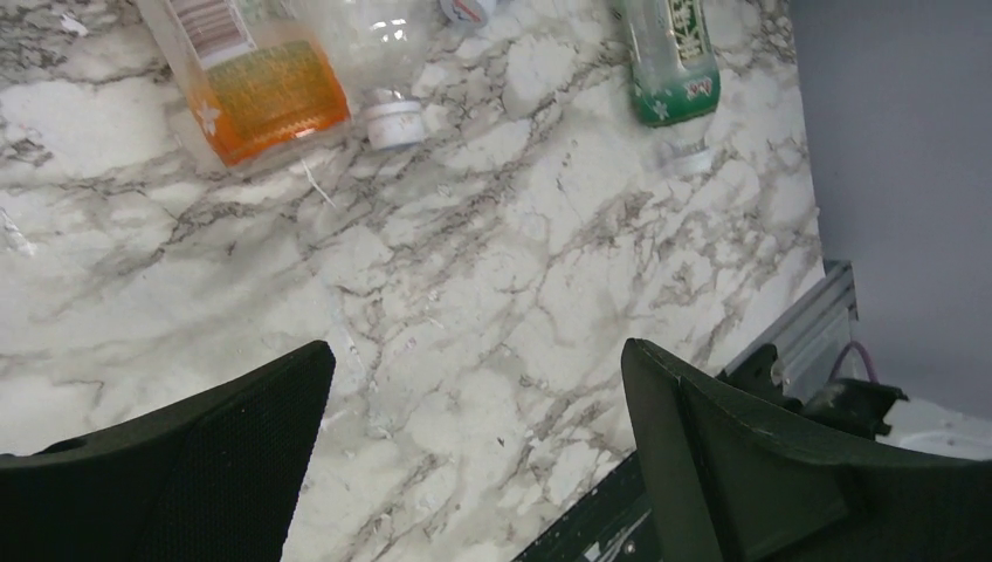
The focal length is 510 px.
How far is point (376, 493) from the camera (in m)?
0.317
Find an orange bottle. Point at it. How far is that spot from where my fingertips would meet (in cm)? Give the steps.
Where the fingertips would meet: pixel (476, 350), depth: about 14.9 cm
Orange bottle: pixel (246, 57), depth: about 20.4 cm
Ahead = object depth - fingertip depth = 20.4 - 14.9 = 5.5 cm
Right of the fingertips: about -9.6 cm
Down from the fingertips: about -11.2 cm
Straight-line distance = sqrt(ahead^2 + right^2 + down^2) = sqrt(5.5^2 + (-9.6)^2 + (-11.2)^2) = 15.7 cm
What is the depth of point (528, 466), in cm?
38.8
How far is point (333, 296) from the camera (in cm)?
29.3
